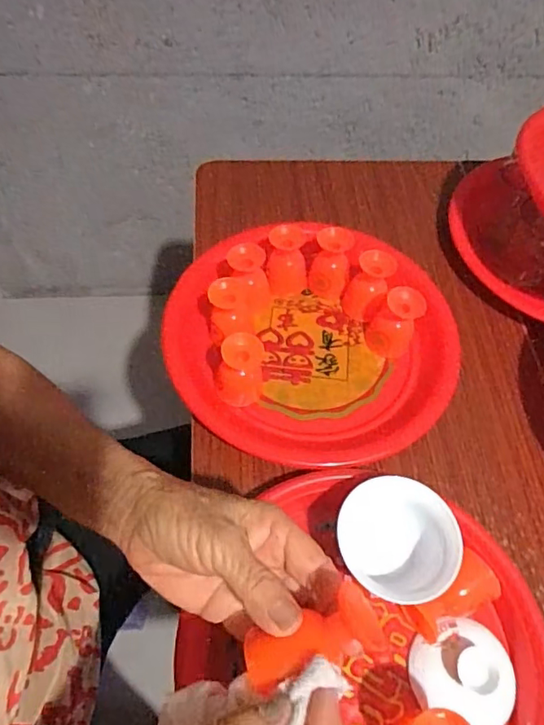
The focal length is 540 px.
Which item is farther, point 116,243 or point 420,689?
point 116,243

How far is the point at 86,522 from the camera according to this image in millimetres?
328

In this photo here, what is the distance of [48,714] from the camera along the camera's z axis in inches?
15.40

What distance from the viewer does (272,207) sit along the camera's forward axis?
65.8 centimetres

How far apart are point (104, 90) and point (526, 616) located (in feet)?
2.79

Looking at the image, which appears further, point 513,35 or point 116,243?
point 116,243

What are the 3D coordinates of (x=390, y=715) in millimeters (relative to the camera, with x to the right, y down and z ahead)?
(77, 229, 352)

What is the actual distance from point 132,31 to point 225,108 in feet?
0.57

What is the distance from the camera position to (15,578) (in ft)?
1.09

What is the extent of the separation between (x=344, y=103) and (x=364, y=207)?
0.33 meters

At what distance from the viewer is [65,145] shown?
89.6 cm

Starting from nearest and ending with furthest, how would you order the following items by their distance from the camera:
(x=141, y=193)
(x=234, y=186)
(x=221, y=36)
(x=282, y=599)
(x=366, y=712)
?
(x=282, y=599), (x=366, y=712), (x=234, y=186), (x=221, y=36), (x=141, y=193)

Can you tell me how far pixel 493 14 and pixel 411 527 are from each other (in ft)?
2.48

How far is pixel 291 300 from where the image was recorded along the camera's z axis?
53.5 centimetres

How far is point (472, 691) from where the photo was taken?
0.35m

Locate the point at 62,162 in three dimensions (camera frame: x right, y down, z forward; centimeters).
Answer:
(-35.6, -33.9, 92.1)

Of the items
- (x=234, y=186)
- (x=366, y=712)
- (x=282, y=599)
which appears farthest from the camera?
(x=234, y=186)

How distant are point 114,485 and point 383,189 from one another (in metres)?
0.49

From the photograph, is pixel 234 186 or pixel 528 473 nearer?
pixel 528 473

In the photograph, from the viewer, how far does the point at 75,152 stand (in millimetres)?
909

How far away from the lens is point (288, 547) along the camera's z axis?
296mm

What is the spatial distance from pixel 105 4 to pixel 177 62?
0.375ft

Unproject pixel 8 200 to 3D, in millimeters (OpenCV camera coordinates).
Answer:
(-474, -291, 978)
